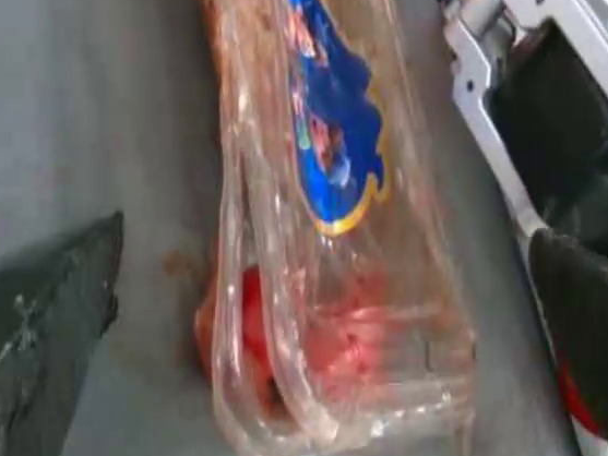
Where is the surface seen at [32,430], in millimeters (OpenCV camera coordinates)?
(-44, 25, 83)

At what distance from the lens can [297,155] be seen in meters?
0.122

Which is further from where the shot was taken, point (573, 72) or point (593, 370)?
point (573, 72)

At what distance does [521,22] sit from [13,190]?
12.6 centimetres

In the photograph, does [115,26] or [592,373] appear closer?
[592,373]

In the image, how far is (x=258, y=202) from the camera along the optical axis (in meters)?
0.111

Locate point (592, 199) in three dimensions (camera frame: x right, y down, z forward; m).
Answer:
(0.073, -0.006, 0.138)

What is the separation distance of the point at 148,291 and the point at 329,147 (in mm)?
51

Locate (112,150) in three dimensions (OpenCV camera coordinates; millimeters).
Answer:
(-46, -14, 126)

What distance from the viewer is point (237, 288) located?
0.370 feet

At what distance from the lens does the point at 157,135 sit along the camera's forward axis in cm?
13.9

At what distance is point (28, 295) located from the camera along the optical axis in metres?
0.087

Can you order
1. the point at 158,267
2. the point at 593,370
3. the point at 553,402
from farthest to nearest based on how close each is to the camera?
the point at 553,402 > the point at 158,267 > the point at 593,370

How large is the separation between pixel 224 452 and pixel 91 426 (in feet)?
0.112

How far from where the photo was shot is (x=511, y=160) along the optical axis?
0.502 feet

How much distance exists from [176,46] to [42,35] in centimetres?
4.2

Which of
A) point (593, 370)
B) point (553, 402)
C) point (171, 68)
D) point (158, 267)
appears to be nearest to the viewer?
point (593, 370)

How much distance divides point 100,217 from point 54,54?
1.23 inches

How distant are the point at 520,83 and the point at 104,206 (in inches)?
4.40

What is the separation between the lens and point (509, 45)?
0.498ft

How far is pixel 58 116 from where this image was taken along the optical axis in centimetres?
11.7

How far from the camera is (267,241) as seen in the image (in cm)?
11.0

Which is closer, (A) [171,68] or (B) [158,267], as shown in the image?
(B) [158,267]
